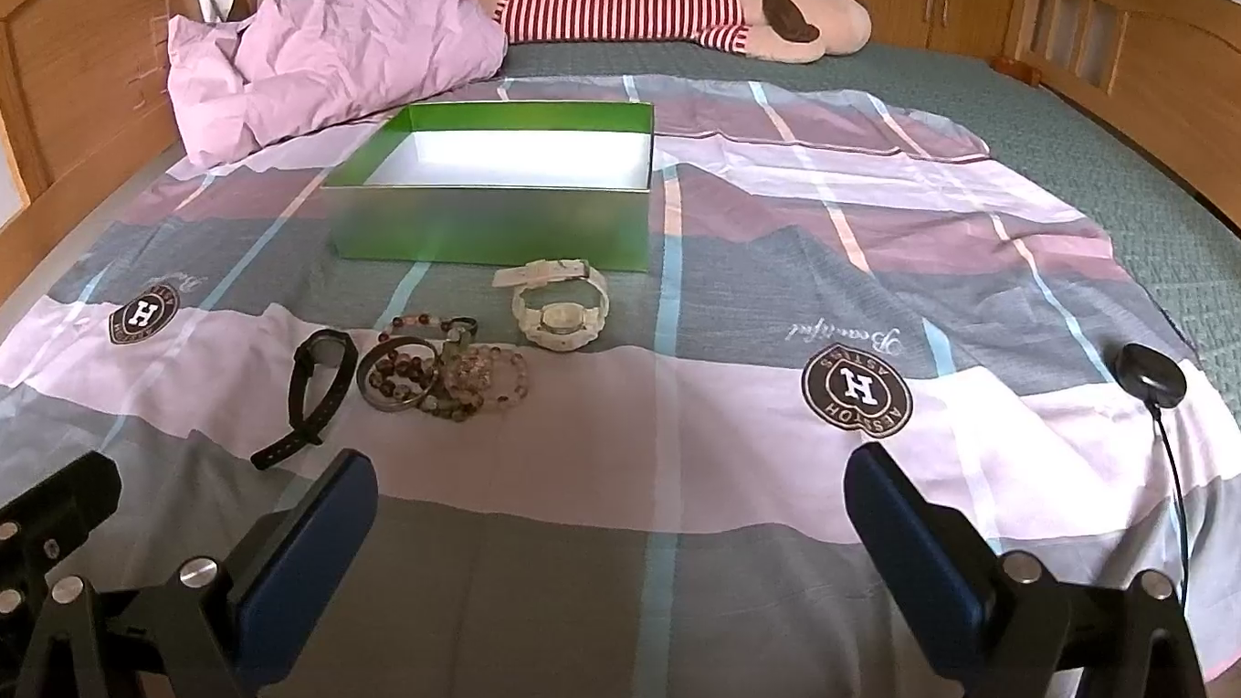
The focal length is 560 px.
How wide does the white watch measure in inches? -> 2.5 in.
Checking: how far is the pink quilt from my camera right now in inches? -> 26.9 in.
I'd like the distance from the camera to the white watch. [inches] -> 14.7 in.
